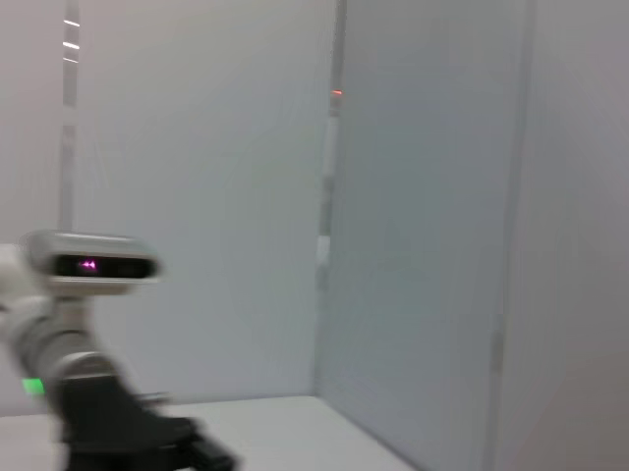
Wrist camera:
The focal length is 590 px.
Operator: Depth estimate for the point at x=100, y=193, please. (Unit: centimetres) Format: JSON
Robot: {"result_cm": 85.0}
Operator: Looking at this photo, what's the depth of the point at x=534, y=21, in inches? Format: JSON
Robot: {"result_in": 25.1}
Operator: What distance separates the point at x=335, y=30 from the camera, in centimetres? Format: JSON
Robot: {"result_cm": 98.8}
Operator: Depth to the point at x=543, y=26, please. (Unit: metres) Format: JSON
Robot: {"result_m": 0.627}
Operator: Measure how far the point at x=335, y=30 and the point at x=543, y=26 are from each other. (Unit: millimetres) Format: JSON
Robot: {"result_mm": 433}
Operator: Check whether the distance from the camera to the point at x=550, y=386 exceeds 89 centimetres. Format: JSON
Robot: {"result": false}
